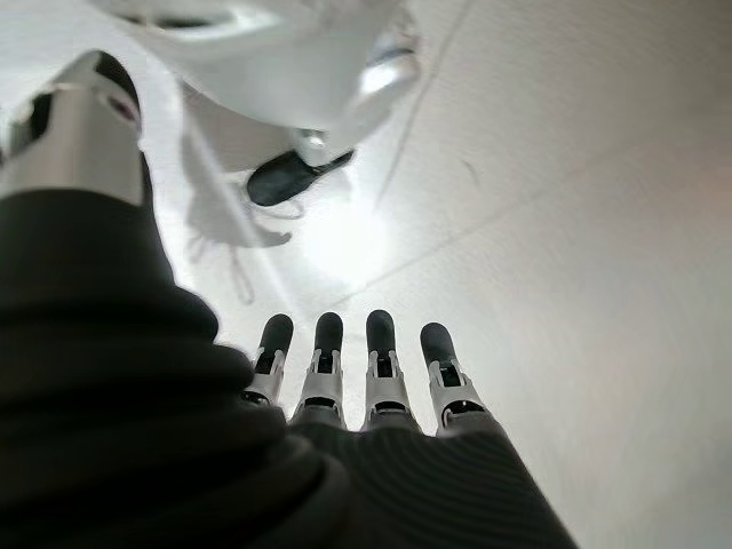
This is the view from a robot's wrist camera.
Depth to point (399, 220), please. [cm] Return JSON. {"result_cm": 51.6}
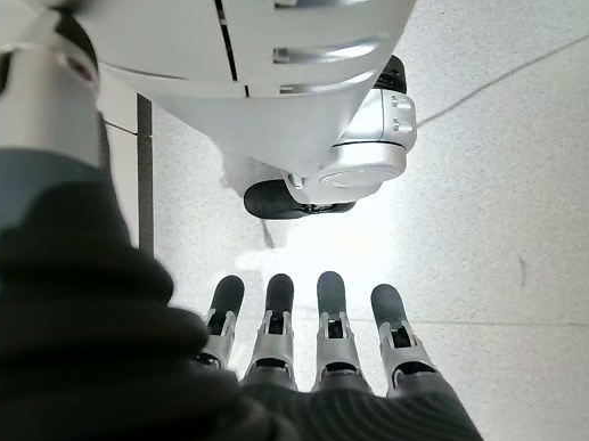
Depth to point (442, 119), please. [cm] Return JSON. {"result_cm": 51.8}
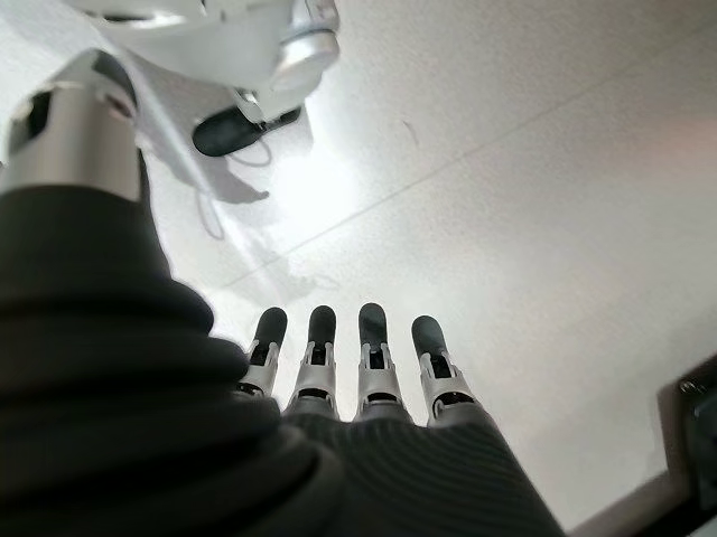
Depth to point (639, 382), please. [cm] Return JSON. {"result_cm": 72.1}
